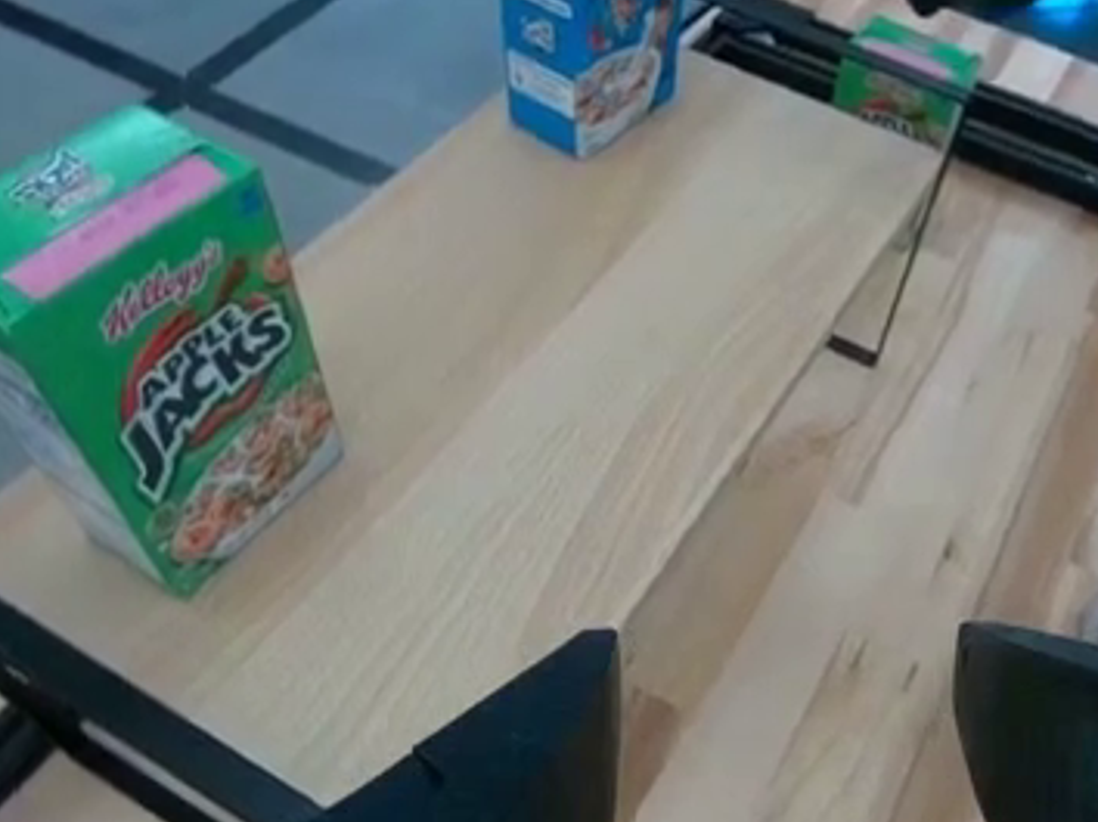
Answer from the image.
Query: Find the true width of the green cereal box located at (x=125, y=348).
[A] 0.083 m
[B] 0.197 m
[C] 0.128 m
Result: [A]
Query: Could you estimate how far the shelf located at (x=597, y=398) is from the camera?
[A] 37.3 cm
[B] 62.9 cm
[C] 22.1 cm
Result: [A]
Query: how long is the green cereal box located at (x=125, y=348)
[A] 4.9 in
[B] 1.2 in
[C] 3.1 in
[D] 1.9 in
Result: [A]
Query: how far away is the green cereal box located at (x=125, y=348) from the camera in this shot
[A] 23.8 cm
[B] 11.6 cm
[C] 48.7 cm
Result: [A]
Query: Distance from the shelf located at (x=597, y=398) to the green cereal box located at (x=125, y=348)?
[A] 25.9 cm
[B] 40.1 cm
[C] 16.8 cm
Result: [C]
